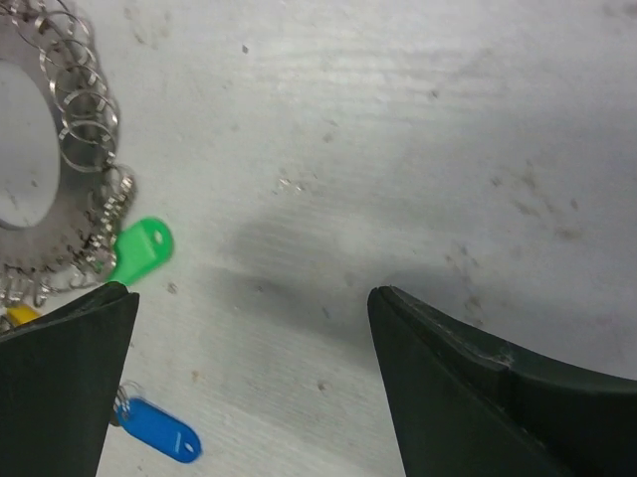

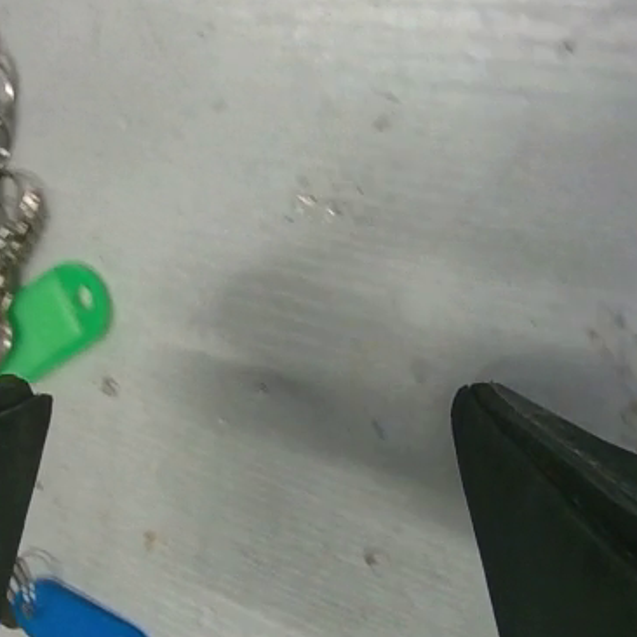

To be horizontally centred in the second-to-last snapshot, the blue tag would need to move right.
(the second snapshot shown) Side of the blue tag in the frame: left.
